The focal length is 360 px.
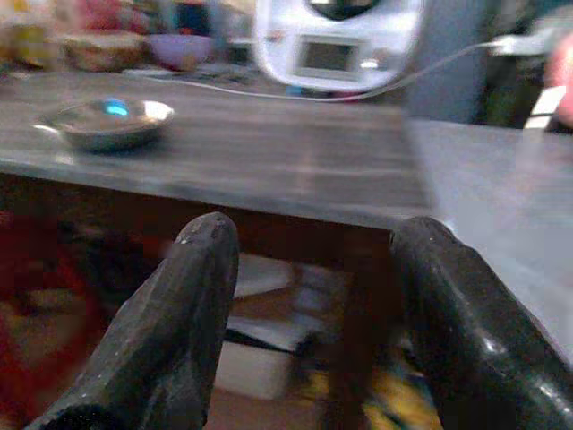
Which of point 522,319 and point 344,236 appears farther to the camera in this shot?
point 344,236

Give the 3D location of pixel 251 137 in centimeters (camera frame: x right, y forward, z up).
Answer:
(-4.4, 43.6, 8.5)

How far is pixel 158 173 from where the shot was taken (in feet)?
1.12

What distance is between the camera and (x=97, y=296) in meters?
0.96

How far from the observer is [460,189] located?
1.100ft

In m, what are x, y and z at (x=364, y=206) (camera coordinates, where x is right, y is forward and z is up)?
(0.064, 0.304, 0.002)

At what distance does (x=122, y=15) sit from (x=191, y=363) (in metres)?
0.96

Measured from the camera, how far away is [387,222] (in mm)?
301

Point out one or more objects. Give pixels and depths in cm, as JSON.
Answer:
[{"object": "bowl", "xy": [109, 121], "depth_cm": 43.5}]

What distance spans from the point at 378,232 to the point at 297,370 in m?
0.67

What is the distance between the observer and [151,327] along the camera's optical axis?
5.8 cm

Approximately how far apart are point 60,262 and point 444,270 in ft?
3.10

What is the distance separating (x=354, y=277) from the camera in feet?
1.15

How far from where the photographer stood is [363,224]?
307 millimetres

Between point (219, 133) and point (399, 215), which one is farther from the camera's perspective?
point (219, 133)

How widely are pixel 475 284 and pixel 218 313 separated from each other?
52mm

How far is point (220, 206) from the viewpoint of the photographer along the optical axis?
32.6 centimetres

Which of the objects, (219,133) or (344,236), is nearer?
(344,236)
